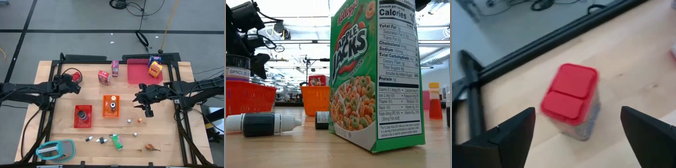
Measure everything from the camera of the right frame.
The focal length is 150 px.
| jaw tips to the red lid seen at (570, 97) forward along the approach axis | 1.6 in |
